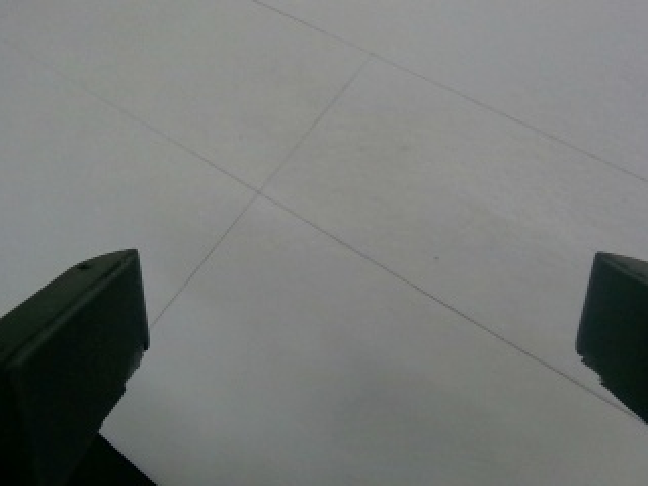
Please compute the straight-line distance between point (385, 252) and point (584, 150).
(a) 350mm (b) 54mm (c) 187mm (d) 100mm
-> d
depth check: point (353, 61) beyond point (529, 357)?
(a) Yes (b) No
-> a
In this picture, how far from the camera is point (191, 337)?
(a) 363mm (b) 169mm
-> b
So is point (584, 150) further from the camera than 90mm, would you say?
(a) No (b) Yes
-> b
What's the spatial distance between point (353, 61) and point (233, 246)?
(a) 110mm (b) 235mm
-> a
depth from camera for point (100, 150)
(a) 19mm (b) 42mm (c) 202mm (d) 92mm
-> c
